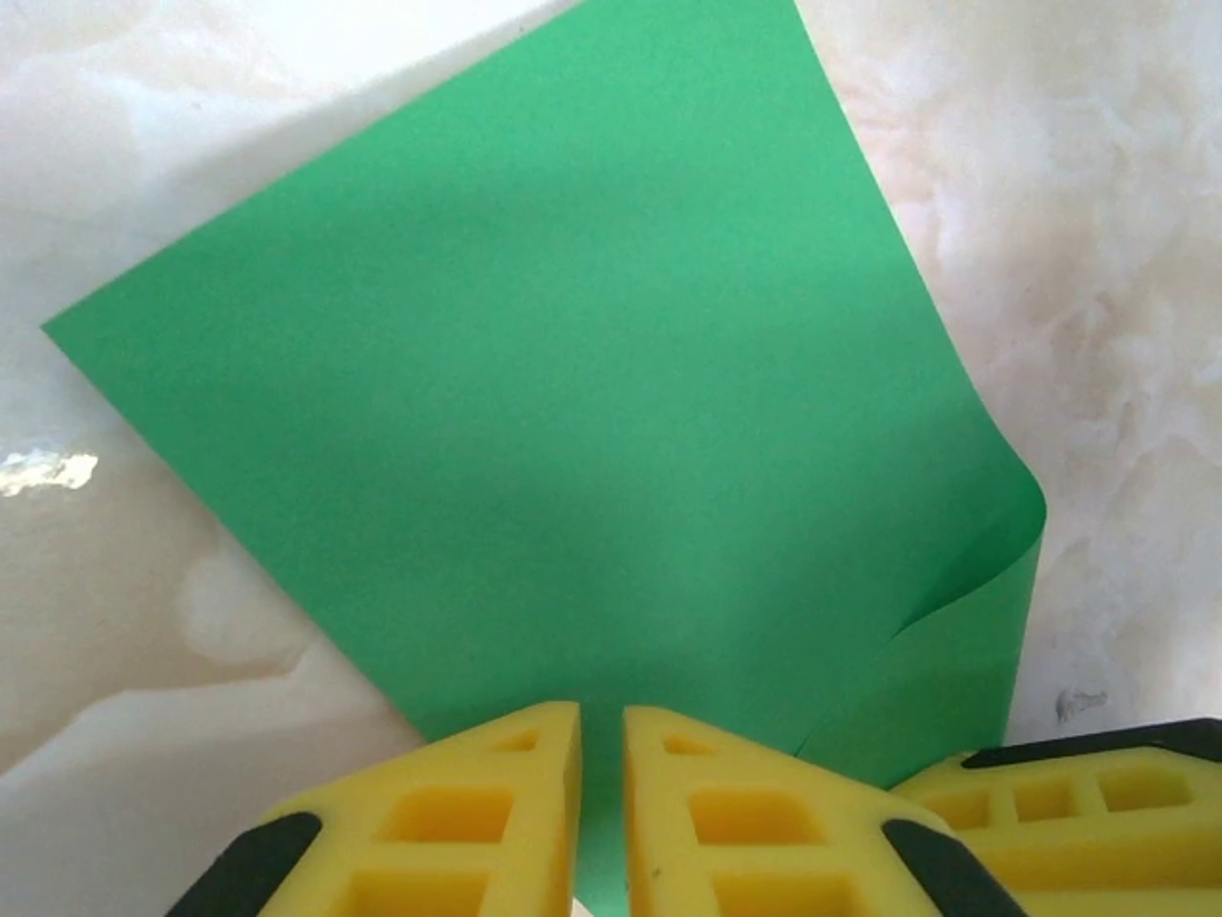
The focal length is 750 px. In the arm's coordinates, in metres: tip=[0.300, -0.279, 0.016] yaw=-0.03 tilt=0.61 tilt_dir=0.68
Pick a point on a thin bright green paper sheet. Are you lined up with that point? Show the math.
Thin bright green paper sheet: pixel (569, 386)
Going straight down, the gripper lands at: (593, 729)
Error right in the image ≈ -0.004 m
Error up in the image ≈ 0.043 m
Image right, in the arm's axes = (cos(yaw), sin(yaw)) = (cos(-0.03), sin(-0.03)) = (1.000, -0.030)
Image up, in the arm's axes = (-sin(yaw), cos(yaw)) = (0.030, 1.000)
Move = error right × image right + error up × image up = -0.004 × (1.000, -0.030) + 0.043 × (0.030, 1.000) = (-0.003, 0.043) m
New position = tip + move = (0.300, -0.279) + (-0.003, 0.043) = (0.297, -0.236) m
Distance to move = √((-0.003)² + 0.043²) = 0.043 m
Lined up (within 0.02 m)? 0.043 ≥ 0.02, so no
